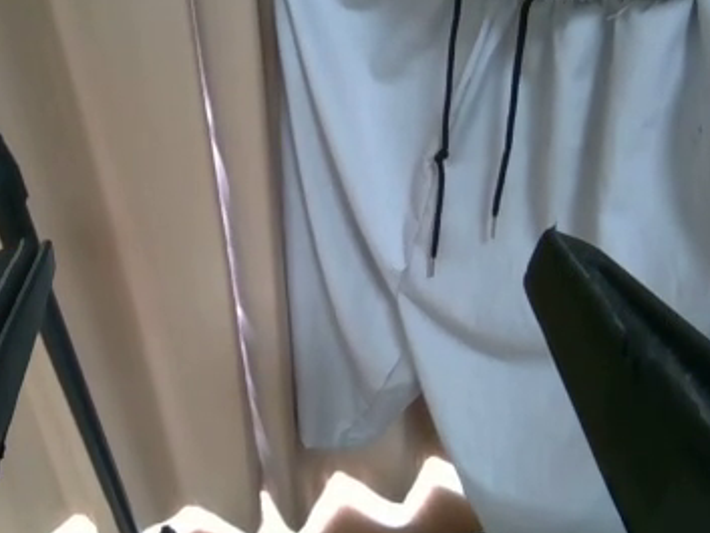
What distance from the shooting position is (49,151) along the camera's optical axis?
0.55 meters

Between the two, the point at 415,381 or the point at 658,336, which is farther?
the point at 415,381

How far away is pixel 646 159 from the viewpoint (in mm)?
409

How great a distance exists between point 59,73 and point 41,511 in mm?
723

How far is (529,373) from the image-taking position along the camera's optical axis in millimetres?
583

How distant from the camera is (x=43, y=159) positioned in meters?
0.55

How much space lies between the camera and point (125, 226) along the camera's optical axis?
645mm

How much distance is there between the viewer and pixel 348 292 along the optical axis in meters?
0.66

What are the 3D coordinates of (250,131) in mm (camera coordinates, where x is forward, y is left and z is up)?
(572, 95, 120)

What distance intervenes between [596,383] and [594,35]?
0.31 m

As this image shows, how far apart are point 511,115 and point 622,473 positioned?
35.4cm

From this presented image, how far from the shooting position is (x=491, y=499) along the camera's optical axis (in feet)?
2.22

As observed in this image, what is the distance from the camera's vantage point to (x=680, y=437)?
0.12 meters

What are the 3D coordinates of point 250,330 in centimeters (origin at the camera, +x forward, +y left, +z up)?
(73.9, 12.3, -7.4)

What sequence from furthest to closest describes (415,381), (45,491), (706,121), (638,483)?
(45,491)
(415,381)
(706,121)
(638,483)

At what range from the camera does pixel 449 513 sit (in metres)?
1.05

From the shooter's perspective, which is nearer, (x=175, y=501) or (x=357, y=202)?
(x=357, y=202)

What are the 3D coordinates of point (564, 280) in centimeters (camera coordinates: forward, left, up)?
(15.8, -4.6, -0.3)

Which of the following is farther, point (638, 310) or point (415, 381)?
point (415, 381)

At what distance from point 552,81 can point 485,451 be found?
1.200 ft

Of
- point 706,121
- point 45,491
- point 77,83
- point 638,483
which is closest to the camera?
point 638,483

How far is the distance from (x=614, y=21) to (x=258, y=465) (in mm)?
736

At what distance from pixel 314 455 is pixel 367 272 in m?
0.40
